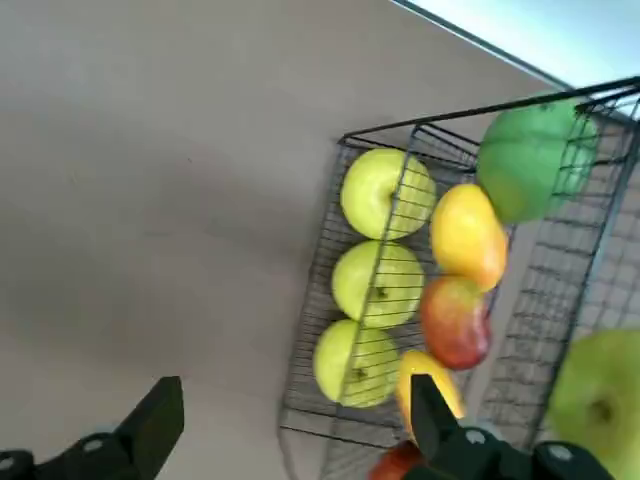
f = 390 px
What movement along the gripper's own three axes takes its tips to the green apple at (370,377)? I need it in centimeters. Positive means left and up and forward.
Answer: (-6.8, -15.0, +30.7)
